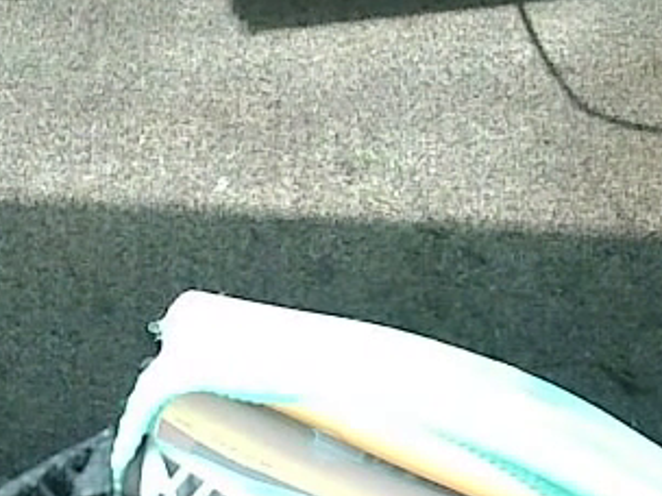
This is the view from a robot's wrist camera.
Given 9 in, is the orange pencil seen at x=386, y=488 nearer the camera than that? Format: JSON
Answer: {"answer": true}
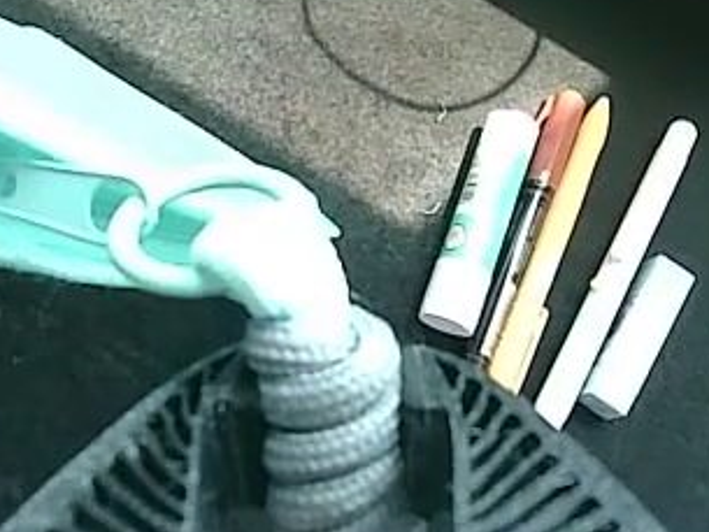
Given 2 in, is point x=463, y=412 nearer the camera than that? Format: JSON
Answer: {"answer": false}
